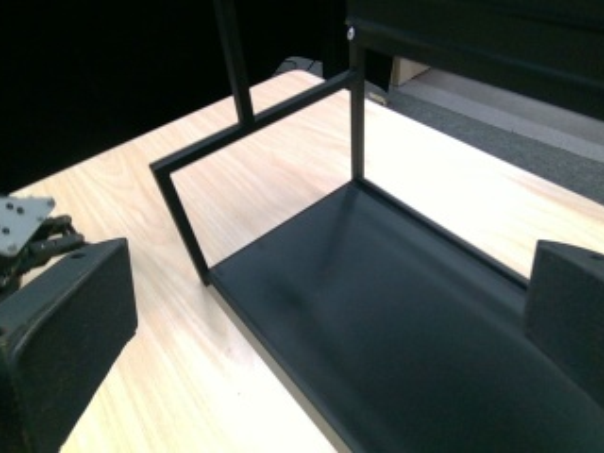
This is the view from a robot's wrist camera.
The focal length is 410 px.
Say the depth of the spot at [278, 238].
14.9 inches
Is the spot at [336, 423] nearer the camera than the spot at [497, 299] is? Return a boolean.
True
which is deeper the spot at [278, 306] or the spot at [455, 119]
The spot at [455, 119]
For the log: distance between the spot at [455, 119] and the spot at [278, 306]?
58.8 inches
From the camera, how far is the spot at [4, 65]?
38.5 inches
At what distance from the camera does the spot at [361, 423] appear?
10.1 inches
